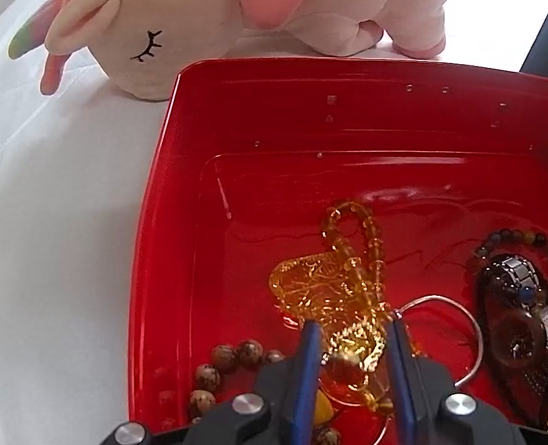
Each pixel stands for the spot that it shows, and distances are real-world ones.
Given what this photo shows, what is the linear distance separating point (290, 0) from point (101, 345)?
0.193 m

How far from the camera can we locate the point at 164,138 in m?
0.145

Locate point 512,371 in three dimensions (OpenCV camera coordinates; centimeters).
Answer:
(11.0, 7.1, 14.8)

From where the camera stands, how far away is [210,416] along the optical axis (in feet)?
0.254

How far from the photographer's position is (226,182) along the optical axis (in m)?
0.214

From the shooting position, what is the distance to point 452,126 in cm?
20.4

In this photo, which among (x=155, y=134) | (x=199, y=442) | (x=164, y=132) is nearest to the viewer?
(x=199, y=442)

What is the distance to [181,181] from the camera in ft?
0.565

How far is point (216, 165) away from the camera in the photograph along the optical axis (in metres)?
0.219

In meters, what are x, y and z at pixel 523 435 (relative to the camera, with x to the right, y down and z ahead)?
(0.053, 0.047, 0.062)

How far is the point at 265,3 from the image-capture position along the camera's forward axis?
0.583 feet

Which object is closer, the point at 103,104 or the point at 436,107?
the point at 436,107

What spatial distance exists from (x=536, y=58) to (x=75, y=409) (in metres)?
0.331

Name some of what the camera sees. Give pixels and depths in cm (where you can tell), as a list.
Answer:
- thin silver bangle (445, 311)
- brown bead bracelet (225, 360)
- brown cord pendant (518, 335)
- red tray (288, 128): 20.7 cm

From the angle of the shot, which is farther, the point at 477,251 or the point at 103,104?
the point at 103,104

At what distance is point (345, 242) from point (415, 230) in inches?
1.72

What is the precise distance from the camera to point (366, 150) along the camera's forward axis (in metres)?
0.220

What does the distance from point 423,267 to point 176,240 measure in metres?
0.119
